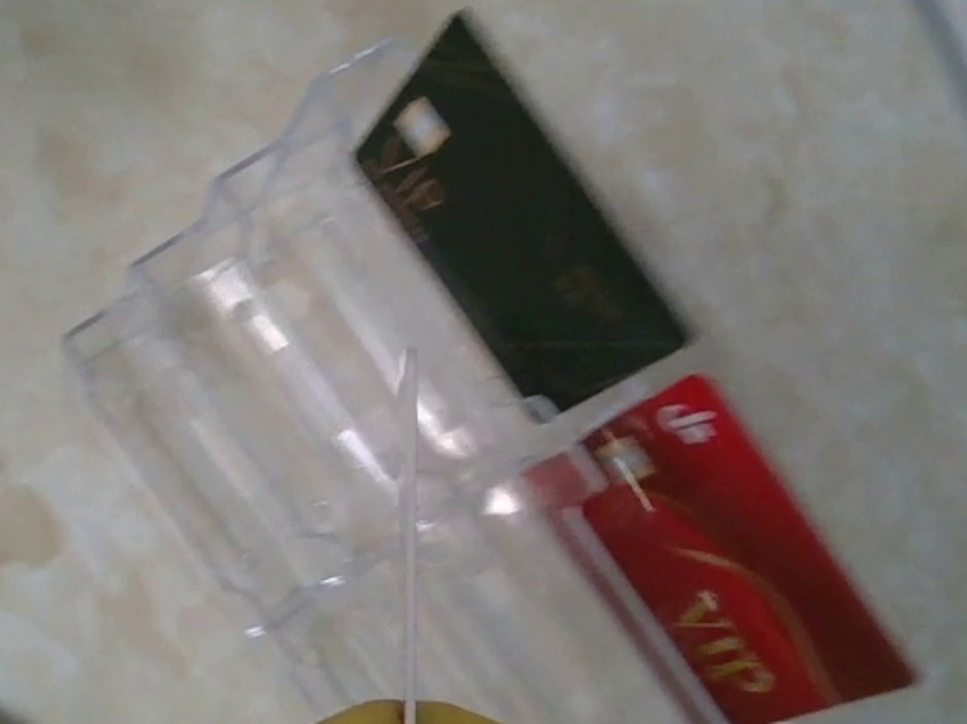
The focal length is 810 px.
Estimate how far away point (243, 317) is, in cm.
26.6
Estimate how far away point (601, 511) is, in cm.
20.1
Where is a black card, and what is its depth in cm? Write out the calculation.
Pixel: (527, 227)
Endpoints: (406, 81), (616, 383)
Size in the image = √((616 - 406)² + (383 - 81)²) = 368 px
Physical size ≈ 8.5 cm
Distance = focal length · physical size / size in the image = 810 · 8.5 / 368 = 18.7 cm
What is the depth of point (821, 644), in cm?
18.4
